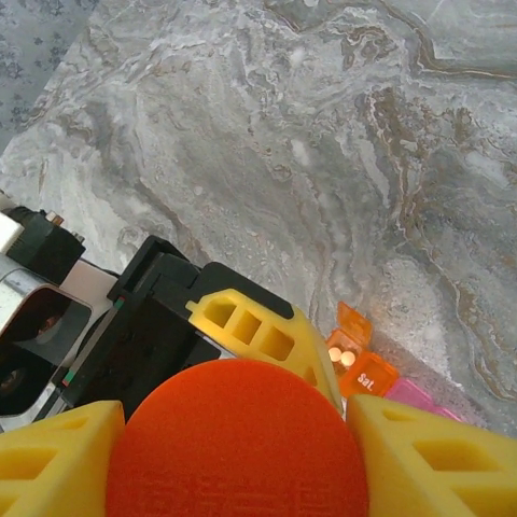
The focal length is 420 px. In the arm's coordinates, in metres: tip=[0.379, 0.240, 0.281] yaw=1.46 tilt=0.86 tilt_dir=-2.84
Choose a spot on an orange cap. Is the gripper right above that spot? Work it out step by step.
Orange cap: pixel (239, 442)
Spot straight below the gripper: (234, 418)
Error right in the picture ≈ 0.006 m
Error up in the picture ≈ -0.003 m
Picture right, in the arm's axes = (cos(yaw), sin(yaw)) = (cos(1.46), sin(1.46)) = (0.111, 0.994)
Picture up, in the arm's axes = (-sin(yaw), cos(yaw)) = (-0.994, 0.111)
Move = error right * picture right + error up * picture up = 0.006 * (0.111, 0.994) + (-0.003) * (-0.994, 0.111) = (0.004, 0.006) m
New position = tip + move = (0.379, 0.240) + (0.004, 0.006) = (0.383, 0.246) m
Length of the move = sqrt(0.004^2 + 0.006^2) = 0.007 m
Lined up (within 0.02 m)? 0.007 < 0.02, so yes
